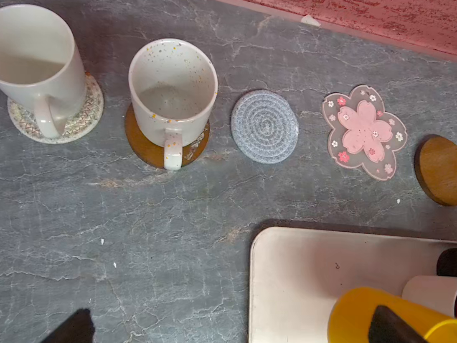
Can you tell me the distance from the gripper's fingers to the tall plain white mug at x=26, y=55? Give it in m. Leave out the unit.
0.347
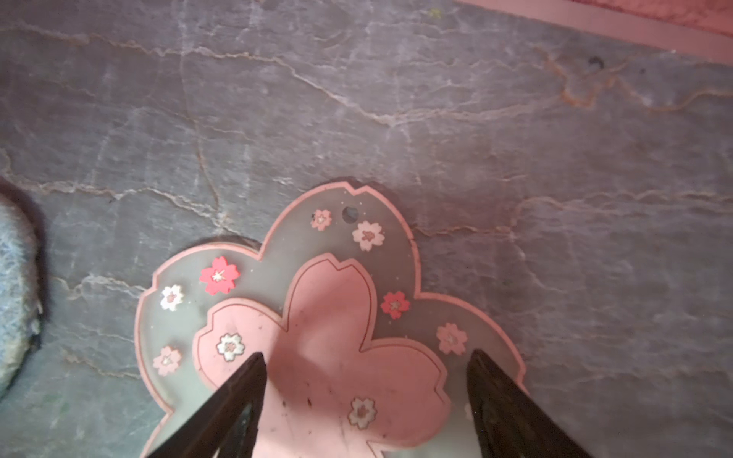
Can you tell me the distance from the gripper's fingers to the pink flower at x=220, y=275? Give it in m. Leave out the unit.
0.068
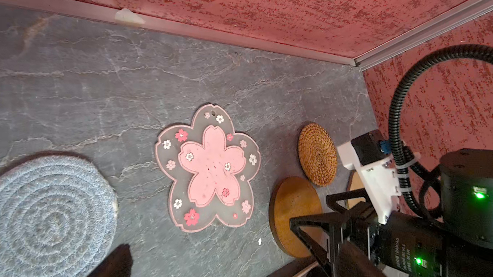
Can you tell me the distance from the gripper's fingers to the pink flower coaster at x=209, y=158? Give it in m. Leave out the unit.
0.224
